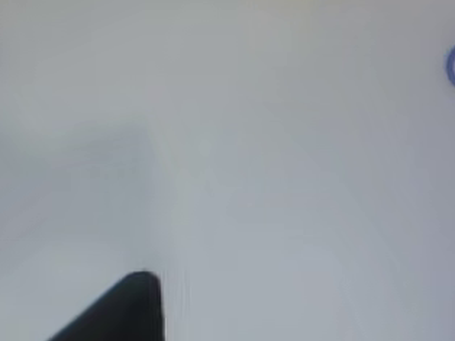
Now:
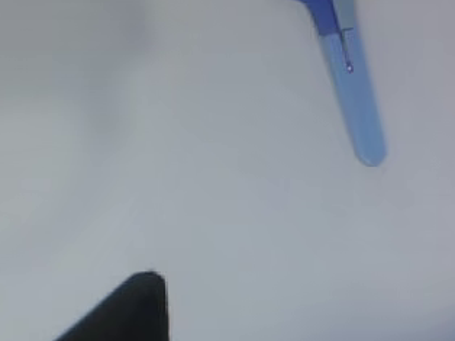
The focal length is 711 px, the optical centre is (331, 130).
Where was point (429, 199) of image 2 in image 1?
out of view
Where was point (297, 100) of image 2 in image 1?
out of view
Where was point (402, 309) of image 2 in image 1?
out of view
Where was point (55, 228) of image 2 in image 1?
[284, 246]
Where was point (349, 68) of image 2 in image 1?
out of view
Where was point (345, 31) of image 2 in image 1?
out of view
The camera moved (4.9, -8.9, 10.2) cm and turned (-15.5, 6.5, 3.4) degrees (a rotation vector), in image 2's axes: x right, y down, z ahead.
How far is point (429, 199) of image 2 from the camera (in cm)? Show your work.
Match in image 1: out of view, so can't triangulate
Depth ≈ 36.1 cm
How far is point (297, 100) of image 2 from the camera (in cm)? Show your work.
Match in image 1: out of view, so can't triangulate
Depth ≈ 34.8 cm
